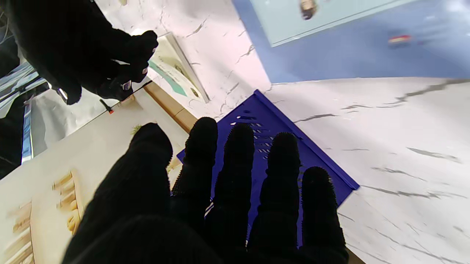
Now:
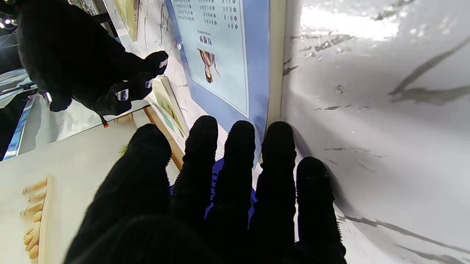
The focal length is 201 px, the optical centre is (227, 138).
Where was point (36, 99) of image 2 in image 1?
[33, 103]
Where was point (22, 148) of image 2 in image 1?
[36, 151]
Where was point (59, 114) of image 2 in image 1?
[60, 112]
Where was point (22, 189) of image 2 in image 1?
[51, 185]
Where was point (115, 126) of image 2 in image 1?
[120, 110]
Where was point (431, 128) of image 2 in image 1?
out of view
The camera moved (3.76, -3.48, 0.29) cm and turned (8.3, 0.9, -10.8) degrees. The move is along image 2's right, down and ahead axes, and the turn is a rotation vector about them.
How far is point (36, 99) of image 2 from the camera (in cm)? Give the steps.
Same point in image 1: (33, 103)
Lens distortion: small
Corrected for the turn = (33, 103) rotated by (-8.3, -0.9, 10.8) degrees = (39, 97)
Disparity in x = 39 - 36 = 3 px, too small to triangulate
Estimated depth ≈ 251.3 cm
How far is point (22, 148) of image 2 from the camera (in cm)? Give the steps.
Same point in image 1: (36, 151)
Lens distortion: small
Corrected for the turn = (36, 151) rotated by (-8.3, -0.9, 10.8) degrees = (27, 143)
Disparity in x = 27 - 22 = 5 px, too small to triangulate
Estimated depth ≈ 184.5 cm
